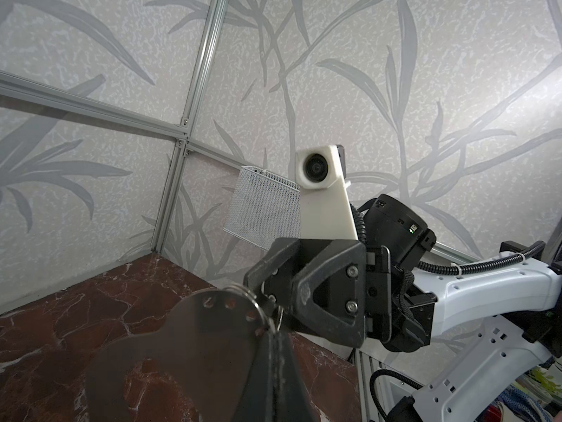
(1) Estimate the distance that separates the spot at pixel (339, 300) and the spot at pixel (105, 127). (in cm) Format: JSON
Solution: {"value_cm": 61.6}
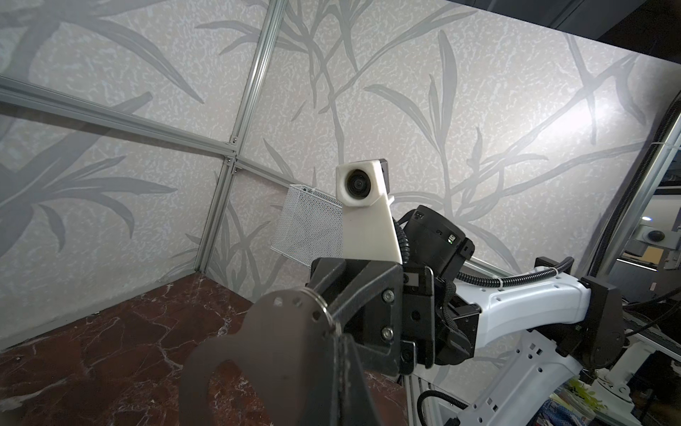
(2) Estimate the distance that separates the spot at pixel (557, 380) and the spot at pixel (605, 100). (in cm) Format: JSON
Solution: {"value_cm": 62.7}
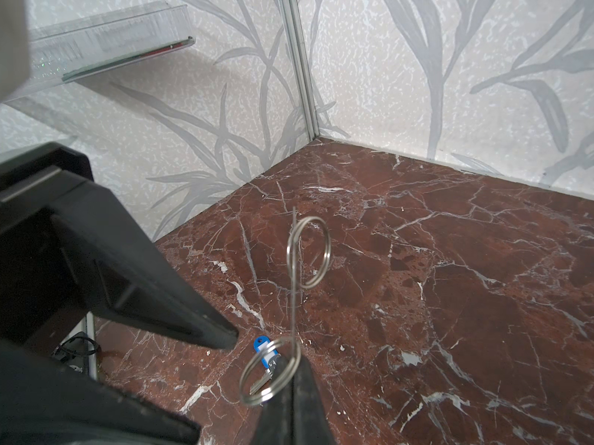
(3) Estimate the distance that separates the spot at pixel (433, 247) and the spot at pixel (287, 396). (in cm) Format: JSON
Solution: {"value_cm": 38.9}
